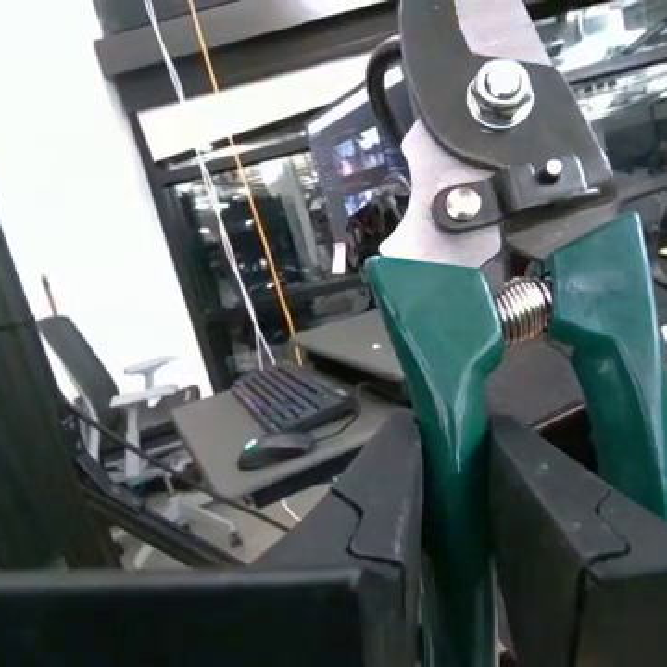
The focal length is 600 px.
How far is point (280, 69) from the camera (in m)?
3.29
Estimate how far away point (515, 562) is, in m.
0.08
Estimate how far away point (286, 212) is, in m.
3.52
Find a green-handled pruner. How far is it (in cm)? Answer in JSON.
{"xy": [512, 175], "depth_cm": 10.5}
